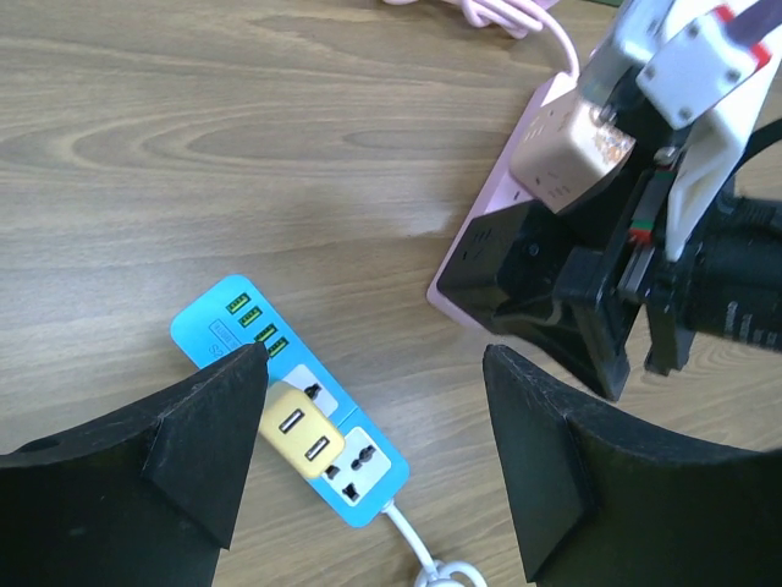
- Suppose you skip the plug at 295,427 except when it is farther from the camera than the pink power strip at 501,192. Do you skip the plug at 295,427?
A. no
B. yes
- B
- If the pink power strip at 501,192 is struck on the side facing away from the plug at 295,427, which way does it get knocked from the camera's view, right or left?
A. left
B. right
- A
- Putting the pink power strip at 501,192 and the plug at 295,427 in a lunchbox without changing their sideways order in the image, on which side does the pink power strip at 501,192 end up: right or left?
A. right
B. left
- A
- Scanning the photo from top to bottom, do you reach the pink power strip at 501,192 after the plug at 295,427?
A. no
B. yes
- A
